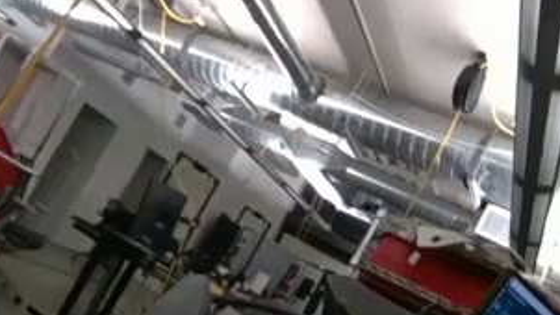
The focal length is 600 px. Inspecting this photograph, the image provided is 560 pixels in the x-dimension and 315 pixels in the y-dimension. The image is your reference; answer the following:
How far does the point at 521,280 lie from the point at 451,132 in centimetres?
321.0

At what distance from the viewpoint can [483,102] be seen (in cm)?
420.0

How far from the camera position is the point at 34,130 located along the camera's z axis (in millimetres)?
3847

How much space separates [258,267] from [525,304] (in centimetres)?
396.6

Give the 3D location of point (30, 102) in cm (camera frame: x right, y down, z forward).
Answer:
(-164.7, -36.2, 383.8)

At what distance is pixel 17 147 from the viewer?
378.9cm

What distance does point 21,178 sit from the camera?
368.2 cm

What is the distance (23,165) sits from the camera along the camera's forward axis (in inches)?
146.25

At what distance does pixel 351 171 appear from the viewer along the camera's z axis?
17.058ft

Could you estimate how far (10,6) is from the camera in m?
4.767

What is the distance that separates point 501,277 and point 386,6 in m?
2.752

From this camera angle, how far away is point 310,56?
15.798ft

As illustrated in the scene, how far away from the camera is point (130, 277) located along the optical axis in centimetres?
483.0

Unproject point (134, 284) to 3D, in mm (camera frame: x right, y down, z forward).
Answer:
(-1232, 1069, 4905)

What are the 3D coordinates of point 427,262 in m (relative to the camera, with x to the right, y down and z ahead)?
(0.651, 0.474, 2.746)
